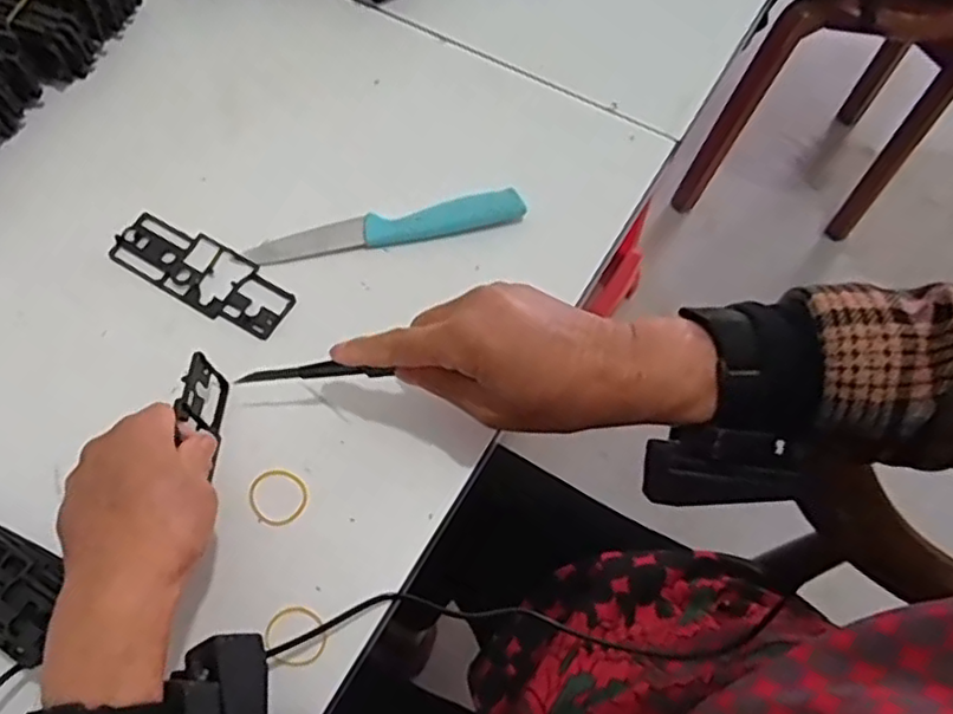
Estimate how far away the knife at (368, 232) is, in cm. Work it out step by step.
Edges: (246, 257), (524, 203)
Physical span parallel to the image plane ≈ 17.8 cm
Span in pixels = √((524 − 246)² + (257 − 203)²) = 283 px
Focal length ≈ 750 px
Distance = focal length × physical span ÷ span in pixels = 750 × 17.8 ÷ 283 = 47.2 cm
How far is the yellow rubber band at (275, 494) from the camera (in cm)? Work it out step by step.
Edges: (247, 497), (309, 497)
Physical span parallel to the image plane ≈ 3.4 cm
Span in pixels = 309 − 247 = 62 px
Distance = focal length × physical span ÷ span in pixels = 750 × 3.4 ÷ 62 = 41.1 cm
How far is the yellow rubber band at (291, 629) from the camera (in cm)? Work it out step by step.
Edges: (264, 637), (327, 637)
Physical span parallel to the image plane ≈ 3.2 cm
Span in pixels = 327 − 264 = 63 px
Distance = focal length × physical span ÷ span in pixels = 750 × 3.2 ÷ 63 = 38.1 cm
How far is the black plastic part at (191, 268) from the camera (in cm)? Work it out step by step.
Edges: (123, 229), (279, 324)
Physical span parallel to the image plane ≈ 11.4 cm
Span in pixels = √((279 − 123)² + (324 − 229)²) = 183 px
Distance = focal length × physical span ÷ span in pixels = 750 × 11.4 ÷ 183 = 46.7 cm
